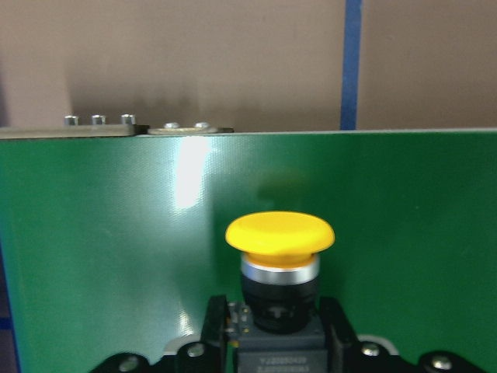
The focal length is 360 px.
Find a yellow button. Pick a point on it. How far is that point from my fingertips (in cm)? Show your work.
Where the fingertips would meet: at (278, 317), depth ≈ 16.0 cm
Yellow button: at (276, 238), depth ≈ 13.2 cm
Forward = object depth - fingertip depth = 13.2 - 16.0 = -2.8 cm
Right of the fingertips ≈ -0.3 cm
Down from the fingertips ≈ -3.9 cm
Total distance = √(forward² + right² + down²) = √((-2.8)² + (-0.3)² + (-3.9)²) = 4.8 cm
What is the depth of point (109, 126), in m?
0.171
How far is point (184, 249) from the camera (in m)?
0.180
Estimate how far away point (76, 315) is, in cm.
18.9
